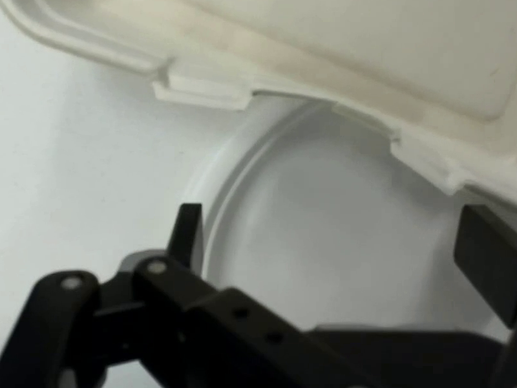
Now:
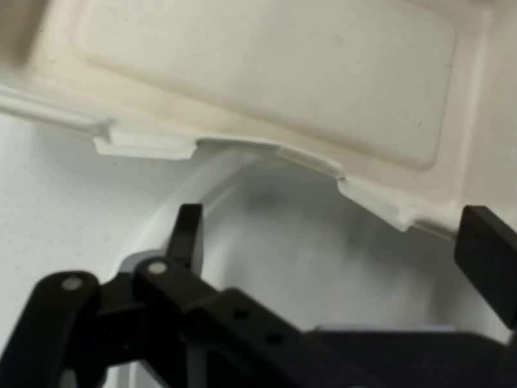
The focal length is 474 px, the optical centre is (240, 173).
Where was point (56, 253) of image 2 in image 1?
[120, 174]
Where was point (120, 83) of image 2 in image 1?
[182, 10]
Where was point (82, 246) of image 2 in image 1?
[143, 170]
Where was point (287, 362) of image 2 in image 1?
on the gripper
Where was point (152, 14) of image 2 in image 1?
out of view
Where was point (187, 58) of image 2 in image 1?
out of view
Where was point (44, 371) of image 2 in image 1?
on the gripper
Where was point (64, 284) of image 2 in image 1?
on the gripper
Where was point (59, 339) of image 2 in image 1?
on the gripper
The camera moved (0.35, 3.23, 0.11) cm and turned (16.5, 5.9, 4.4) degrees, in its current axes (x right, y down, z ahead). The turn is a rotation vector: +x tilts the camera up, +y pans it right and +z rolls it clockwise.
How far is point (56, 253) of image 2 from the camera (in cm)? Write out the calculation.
Same point in image 1: (120, 174)
Lens distortion: small
With the camera's turn undone = (120, 174) rotated by (-16.5, -5.9, -4.4) degrees = (65, 329)
Disparity in y = 329 - 253 = 76 px
Pixels from centre = 329 - 173 = 156 px
Depth = (focal length * move down - pixels from centre * move ahead) / disparity = (474 * 3.23 - 156 * 0.11) / 76 = (1531.02 - 17.16) / 76 = 1513.86 / 76 = 19.9 cm
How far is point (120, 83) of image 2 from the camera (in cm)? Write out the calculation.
Same point in image 1: (182, 10)
Lens distortion: small
With the camera's turn undone = (182, 10) rotated by (-16.5, -5.9, -4.4) degrees = (129, 157)
Disparity in y = 157 - 83 = 74 px
Pixels from centre = 157 - 173 = -16 px
Depth = (focal length * move down - pixels from centre * move ahead) / disparity = (474 * 3.23 - (-16) * 0.11) / 74 = (1531.02 - (-1.76)) / 74 = 1532.78 / 74 = 20.7 cm
